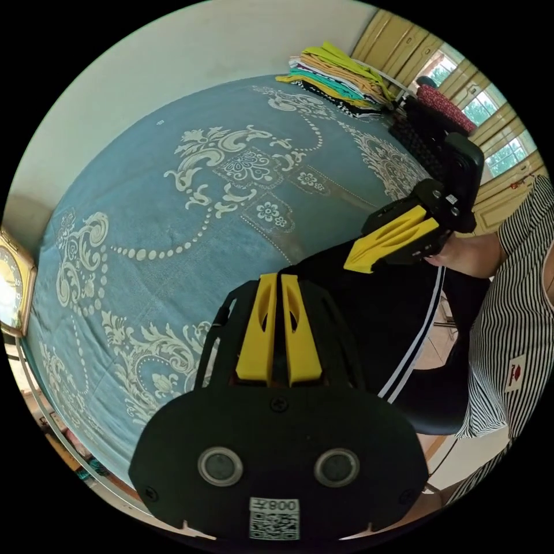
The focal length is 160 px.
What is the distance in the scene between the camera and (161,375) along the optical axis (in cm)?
20.2

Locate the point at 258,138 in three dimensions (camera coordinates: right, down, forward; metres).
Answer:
(-0.051, -0.345, 0.299)

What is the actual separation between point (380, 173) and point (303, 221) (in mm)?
322

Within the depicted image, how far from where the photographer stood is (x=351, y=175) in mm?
325

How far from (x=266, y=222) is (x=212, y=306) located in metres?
0.166

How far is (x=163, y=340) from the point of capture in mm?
213

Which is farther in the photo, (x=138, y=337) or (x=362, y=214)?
(x=362, y=214)

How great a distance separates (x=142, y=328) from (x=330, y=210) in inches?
16.08

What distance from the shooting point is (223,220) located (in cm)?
25.7

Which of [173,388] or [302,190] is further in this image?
[302,190]

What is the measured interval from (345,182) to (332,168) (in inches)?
1.94

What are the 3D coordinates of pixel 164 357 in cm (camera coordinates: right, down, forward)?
(-18.8, 12.4, 20.8)

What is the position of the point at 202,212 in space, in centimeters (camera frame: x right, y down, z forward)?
(-13.6, -12.3, 25.2)

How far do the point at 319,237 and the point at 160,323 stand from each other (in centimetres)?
31.2

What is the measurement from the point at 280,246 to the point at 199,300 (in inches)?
6.20

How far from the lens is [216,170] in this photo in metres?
0.268

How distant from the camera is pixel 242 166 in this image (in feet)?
0.919

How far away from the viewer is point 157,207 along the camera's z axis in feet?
0.778

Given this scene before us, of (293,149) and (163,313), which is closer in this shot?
(163,313)

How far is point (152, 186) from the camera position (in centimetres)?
23.9

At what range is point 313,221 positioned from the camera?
28.5 centimetres
